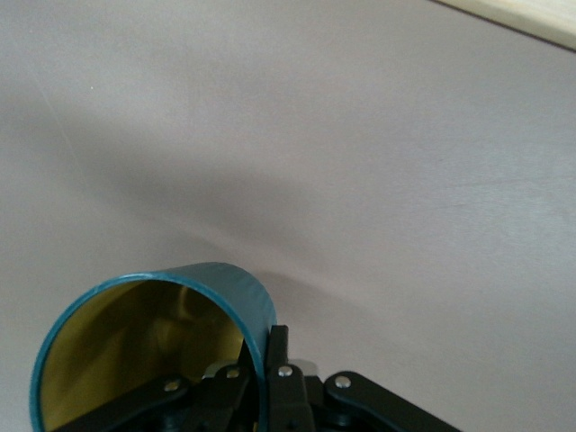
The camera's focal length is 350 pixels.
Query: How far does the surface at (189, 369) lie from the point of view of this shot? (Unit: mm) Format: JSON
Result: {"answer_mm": 215}
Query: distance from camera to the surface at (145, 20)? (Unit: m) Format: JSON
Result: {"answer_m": 0.245}
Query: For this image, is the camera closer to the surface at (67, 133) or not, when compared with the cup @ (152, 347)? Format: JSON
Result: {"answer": false}
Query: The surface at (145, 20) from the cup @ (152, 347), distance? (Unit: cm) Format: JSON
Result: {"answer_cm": 22.1}
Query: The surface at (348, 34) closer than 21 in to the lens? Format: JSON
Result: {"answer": true}
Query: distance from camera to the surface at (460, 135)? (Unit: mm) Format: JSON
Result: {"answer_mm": 225}
